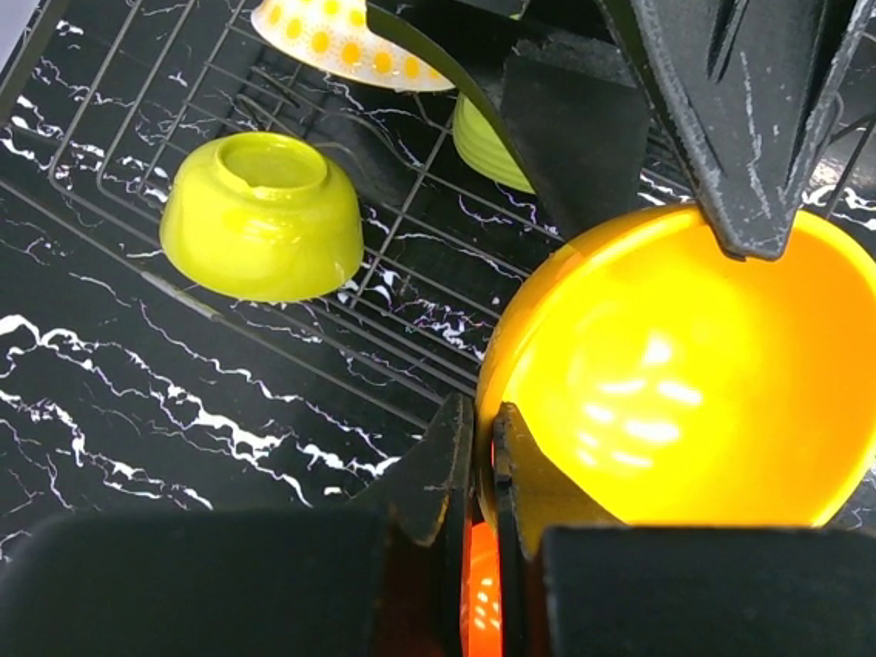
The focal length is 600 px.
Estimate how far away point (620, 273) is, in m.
0.17
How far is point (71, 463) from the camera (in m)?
0.42
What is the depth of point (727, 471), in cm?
18.4
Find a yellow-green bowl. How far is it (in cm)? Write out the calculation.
Pixel: (262, 213)
Opposite edges: (164, 217), (358, 217)
Size in the image = 358 - 164 = 194 px
Real size: about 10.1 cm
Distance = focal length * real size / size in the image = 600 * 10.1 / 194 = 31.2 cm
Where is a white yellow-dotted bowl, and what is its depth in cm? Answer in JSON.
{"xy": [310, 16], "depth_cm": 29.7}
